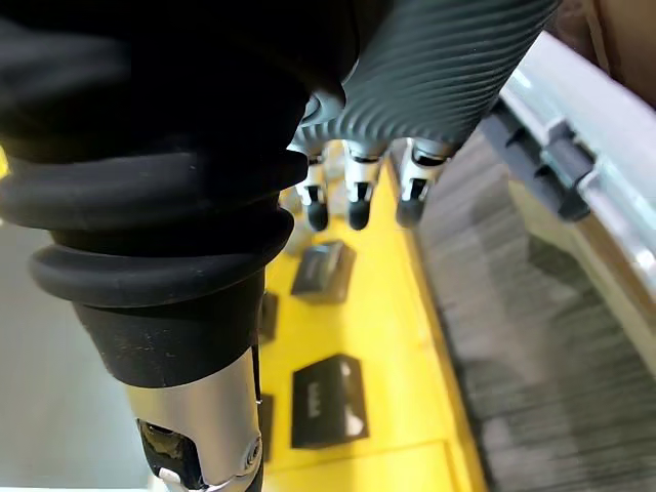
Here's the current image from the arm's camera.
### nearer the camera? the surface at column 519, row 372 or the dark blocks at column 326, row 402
The dark blocks at column 326, row 402 is in front.

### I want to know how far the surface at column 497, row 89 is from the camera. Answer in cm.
Roughly 7.8 centimeters.

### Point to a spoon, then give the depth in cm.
I can't see the spoon here.

